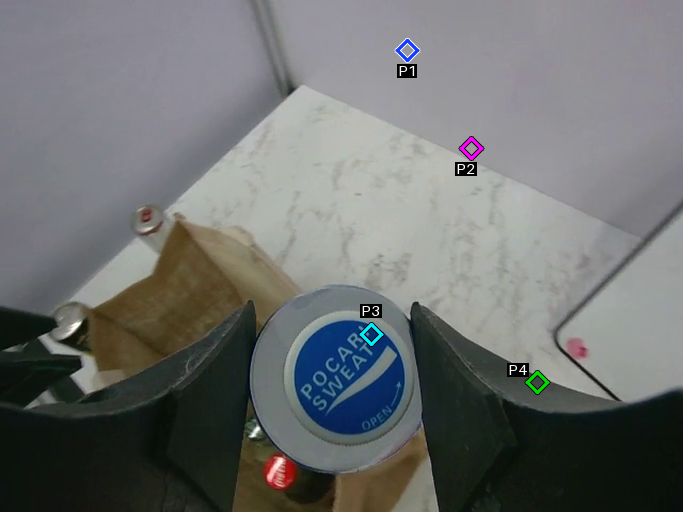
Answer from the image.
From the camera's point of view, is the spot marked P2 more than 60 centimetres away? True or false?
true
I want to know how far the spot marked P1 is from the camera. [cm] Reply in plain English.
Its depth is about 65.0 centimetres.
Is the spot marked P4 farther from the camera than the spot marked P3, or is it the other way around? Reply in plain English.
The spot marked P3, by depth.
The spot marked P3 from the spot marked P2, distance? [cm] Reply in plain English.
Looks like 66.7 centimetres.
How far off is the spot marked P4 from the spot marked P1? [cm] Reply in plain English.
roughly 67.0 centimetres
